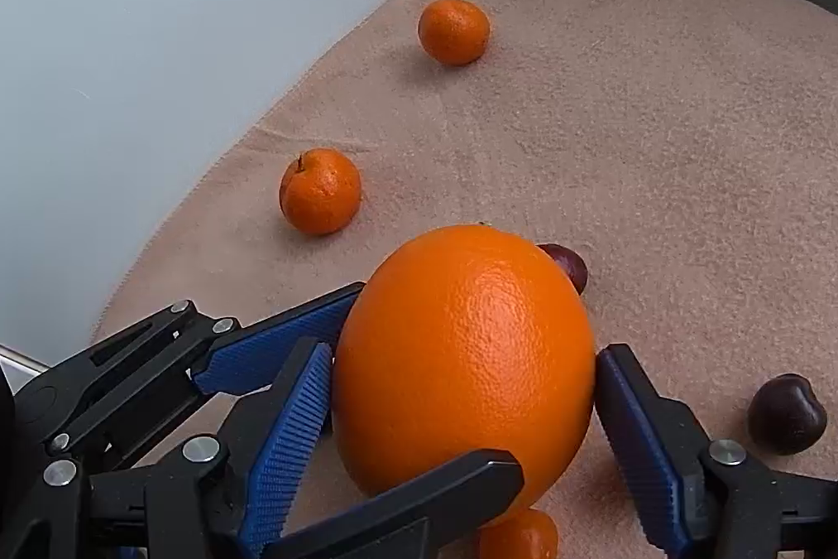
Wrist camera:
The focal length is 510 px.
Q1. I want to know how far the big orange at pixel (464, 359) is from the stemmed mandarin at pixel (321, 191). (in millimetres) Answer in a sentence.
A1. The estimated distance from the stemmed mandarin at pixel (321, 191) to the big orange at pixel (464, 359) is 146 millimetres.

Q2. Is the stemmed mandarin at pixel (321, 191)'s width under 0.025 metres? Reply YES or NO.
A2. NO

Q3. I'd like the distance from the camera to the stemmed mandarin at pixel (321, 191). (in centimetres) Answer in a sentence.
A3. Seen from the camera, the stemmed mandarin at pixel (321, 191) lies at a depth of 22.4 centimetres.

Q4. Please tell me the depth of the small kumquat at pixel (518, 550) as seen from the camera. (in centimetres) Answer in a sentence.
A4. The distance between the lens and the small kumquat at pixel (518, 550) is 12.4 centimetres.

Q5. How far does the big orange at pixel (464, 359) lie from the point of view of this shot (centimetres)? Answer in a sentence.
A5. In camera coordinates, the big orange at pixel (464, 359) has a depth of 9.8 centimetres.

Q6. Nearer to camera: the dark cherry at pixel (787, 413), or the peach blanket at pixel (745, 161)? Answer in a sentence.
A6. Between the dark cherry at pixel (787, 413) and the peach blanket at pixel (745, 161), the lens is nearest to the dark cherry.

